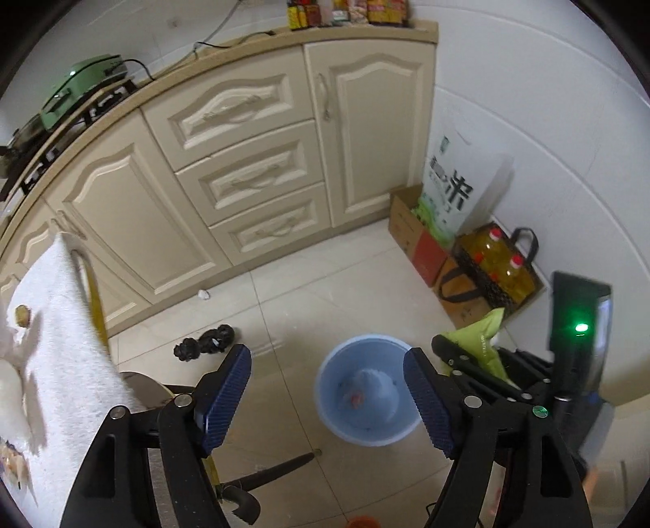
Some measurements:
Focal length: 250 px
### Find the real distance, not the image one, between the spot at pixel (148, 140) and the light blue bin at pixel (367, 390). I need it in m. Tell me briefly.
Estimated: 0.815 m.

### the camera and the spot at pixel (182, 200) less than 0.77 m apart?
yes

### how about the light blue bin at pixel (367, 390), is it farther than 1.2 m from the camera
no

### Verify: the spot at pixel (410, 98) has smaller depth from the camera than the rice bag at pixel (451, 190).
yes

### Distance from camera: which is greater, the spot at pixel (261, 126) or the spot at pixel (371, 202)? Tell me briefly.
The spot at pixel (371, 202) is further away.

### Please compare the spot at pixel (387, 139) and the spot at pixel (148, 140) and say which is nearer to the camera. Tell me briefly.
Closer: the spot at pixel (148, 140)

